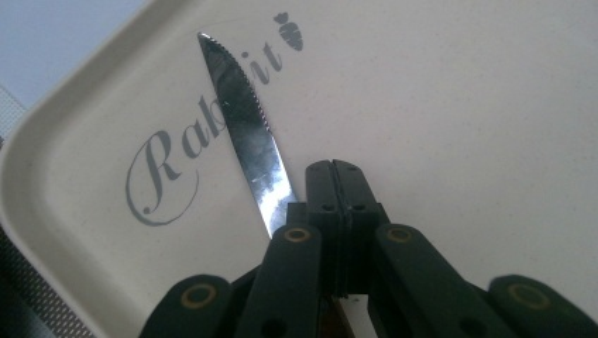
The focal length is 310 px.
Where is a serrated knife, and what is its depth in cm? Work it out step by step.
Location: (243, 134)
Opposite edges: (230, 135), (266, 122)
Apparent size = sqrt((266 - 230)^2 + (135 - 122)^2) = 38 px
Actual size: about 1.5 cm
Distance = focal length * actual size / apparent size = 310 * 1.5 / 38 = 12.2 cm
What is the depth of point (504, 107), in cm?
11.8
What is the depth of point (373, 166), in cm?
11.6
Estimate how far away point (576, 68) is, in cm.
12.0
